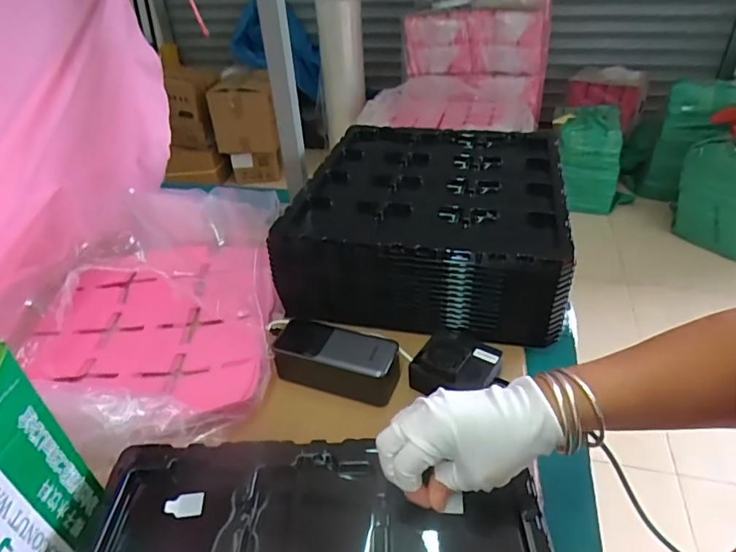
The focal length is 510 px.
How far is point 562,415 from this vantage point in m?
0.38

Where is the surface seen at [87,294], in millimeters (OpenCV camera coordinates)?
(-377, 25, 681)

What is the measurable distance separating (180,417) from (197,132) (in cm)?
218.7

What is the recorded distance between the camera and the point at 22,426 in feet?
1.17

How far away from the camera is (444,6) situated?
2.50 m

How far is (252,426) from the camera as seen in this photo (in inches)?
19.55

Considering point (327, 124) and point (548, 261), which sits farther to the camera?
point (327, 124)

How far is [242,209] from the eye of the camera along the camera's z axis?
70.0 cm

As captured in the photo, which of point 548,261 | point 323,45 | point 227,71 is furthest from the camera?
point 227,71

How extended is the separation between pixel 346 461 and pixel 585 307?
5.490 ft

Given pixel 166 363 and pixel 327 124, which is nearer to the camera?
pixel 166 363

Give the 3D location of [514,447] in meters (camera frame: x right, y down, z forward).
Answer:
(0.104, 0.122, 0.360)

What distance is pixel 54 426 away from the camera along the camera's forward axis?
384mm

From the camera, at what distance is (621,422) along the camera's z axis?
1.322ft

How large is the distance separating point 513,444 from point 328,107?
92.96 inches

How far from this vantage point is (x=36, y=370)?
21.57 inches

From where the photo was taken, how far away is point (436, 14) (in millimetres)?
2455

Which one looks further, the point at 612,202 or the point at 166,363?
the point at 612,202

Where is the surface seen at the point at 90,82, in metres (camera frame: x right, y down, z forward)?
(-0.359, -0.251, 0.655)

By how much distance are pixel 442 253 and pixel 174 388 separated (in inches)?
12.84

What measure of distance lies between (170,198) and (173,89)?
1.87 metres

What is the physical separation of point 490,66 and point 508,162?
201.6 cm

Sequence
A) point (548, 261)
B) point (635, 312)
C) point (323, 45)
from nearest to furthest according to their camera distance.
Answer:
point (548, 261), point (635, 312), point (323, 45)
